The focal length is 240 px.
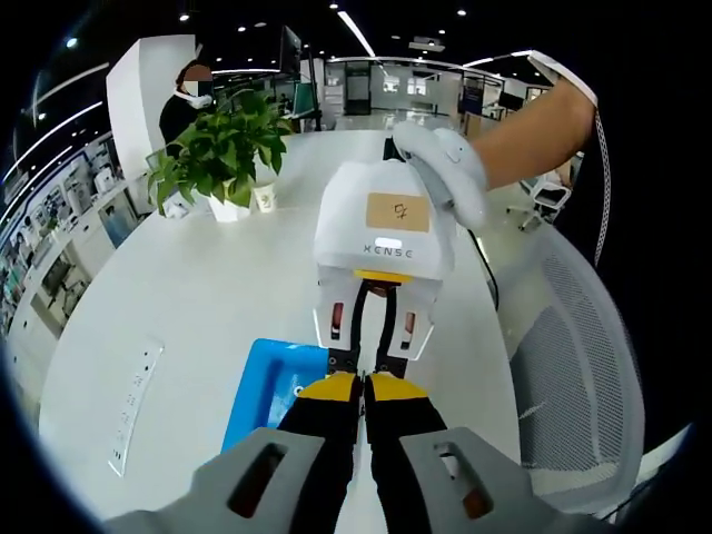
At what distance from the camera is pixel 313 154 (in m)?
1.00

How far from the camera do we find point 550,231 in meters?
0.28

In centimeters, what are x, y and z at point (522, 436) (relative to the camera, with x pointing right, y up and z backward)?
(23.3, -24.2, -21.0)

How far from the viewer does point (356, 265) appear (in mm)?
97

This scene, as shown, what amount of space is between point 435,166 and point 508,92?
517.6 centimetres

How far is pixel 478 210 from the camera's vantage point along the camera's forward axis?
0.10 m

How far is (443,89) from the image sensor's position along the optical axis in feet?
13.14

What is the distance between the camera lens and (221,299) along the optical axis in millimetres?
376

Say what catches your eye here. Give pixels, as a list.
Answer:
- mesh chair [567,368]

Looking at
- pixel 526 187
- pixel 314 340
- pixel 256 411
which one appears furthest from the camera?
pixel 526 187

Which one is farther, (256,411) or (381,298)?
(381,298)

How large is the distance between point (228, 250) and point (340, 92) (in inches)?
219.32

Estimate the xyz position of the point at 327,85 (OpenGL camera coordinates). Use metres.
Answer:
(-0.761, 4.257, -4.207)

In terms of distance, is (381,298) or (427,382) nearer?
(427,382)

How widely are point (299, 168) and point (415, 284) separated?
85.9 cm

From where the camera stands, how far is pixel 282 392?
26.3 centimetres

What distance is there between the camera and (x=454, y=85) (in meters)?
3.87

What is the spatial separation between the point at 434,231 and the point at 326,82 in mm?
5970
